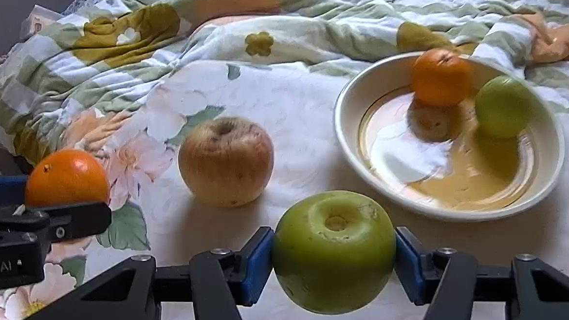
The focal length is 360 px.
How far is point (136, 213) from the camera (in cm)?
27.6
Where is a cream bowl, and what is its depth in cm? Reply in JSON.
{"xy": [350, 137], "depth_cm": 29.4}
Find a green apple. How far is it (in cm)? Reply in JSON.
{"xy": [504, 107], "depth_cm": 27.7}
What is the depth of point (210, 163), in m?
0.237
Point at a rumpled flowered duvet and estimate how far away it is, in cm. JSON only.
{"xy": [277, 5], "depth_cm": 88.4}
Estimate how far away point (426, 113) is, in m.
0.330
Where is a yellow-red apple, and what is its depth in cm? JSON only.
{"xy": [226, 161], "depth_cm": 23.7}
